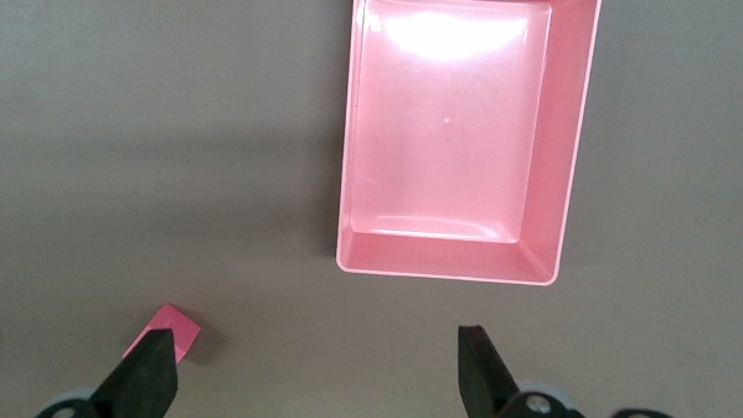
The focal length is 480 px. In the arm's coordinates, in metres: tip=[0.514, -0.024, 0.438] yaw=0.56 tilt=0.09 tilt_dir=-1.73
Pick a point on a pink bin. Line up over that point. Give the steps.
Pink bin: pixel (573, 132)
Spot straight below the gripper: (357, 142)
Error right in the image ≈ 0.231 m
Error up in the image ≈ 0.023 m
Image right, in the arm's axes = (cos(yaw), sin(yaw)) = (cos(0.56), sin(0.56)) = (0.847, 0.531)
Image up, in the arm's axes = (-sin(yaw), cos(yaw)) = (-0.531, 0.847)
Move = error right * image right + error up * image up = 0.231 * (0.847, 0.531) + 0.023 * (-0.531, 0.847) = (0.183, 0.142) m
Goal = tip + move = (0.514, -0.024) + (0.183, 0.142) = (0.697, 0.118) m
Distance to move = sqrt(0.183^2 + 0.142^2) = 0.232 m
Already lined up (within 0.02 m)? 0.232 >= 0.02, so no
